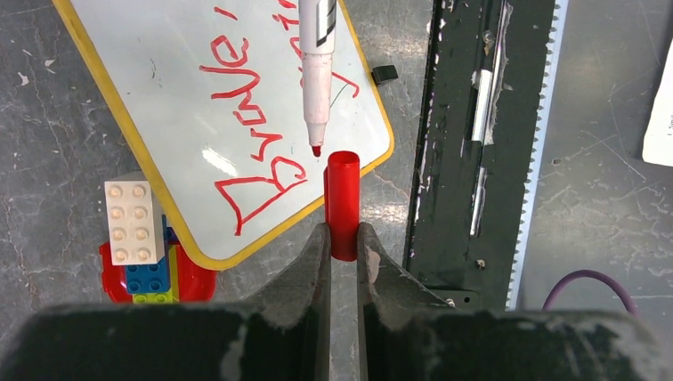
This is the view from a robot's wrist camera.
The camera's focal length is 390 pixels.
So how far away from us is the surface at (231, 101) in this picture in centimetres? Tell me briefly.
Seen from the camera, the surface at (231, 101) lies at a depth of 23.7 centimeters.
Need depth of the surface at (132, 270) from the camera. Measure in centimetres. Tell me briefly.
From the lens, the surface at (132, 270) is about 30.9 centimeters away.
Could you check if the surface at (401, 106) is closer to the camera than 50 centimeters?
yes
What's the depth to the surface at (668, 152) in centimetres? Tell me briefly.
The surface at (668, 152) sits 40.2 centimeters from the camera.
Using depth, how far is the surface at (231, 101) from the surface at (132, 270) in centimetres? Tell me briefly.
The 3D distance between the surface at (231, 101) and the surface at (132, 270) comes to 16.8 centimeters.
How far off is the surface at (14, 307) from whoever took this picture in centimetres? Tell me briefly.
The depth of the surface at (14, 307) is 36.4 centimeters.
